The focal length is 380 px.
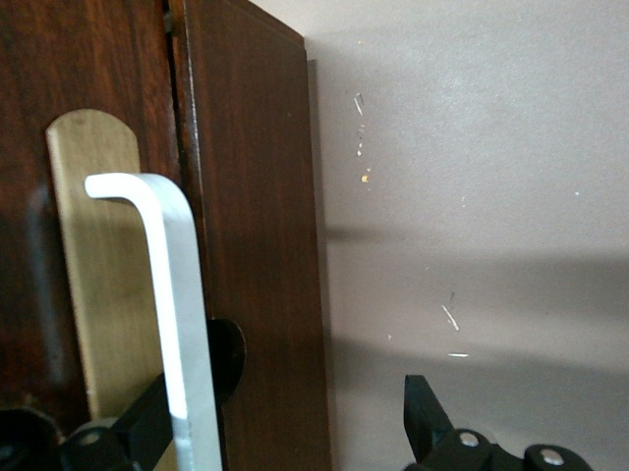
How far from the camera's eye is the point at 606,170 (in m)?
0.183

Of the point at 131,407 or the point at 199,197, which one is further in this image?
the point at 199,197

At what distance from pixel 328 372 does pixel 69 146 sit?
0.719 feet

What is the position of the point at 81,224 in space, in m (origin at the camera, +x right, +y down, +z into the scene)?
(-0.075, -0.005, 0.119)

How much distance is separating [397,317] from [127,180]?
0.183 meters

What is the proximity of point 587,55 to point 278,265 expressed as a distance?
7.26 inches

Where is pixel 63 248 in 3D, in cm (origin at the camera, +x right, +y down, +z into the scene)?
(-7.8, 0.3, 11.6)

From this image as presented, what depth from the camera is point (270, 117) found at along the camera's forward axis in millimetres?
205

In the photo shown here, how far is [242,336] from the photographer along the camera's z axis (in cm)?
18.4

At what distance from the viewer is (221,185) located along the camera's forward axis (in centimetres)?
17.0

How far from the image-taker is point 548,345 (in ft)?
0.676

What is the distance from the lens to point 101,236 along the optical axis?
0.411ft

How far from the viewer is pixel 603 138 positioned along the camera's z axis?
0.596 feet

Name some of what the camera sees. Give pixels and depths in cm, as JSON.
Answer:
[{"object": "drawer", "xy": [98, 195], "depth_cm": 12.0}, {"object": "handle", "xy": [177, 324], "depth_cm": 11.5}]

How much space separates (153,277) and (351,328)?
0.171 metres

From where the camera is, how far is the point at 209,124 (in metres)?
0.163

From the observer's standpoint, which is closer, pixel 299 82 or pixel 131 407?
pixel 131 407

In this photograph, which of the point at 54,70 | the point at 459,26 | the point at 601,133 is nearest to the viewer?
the point at 54,70
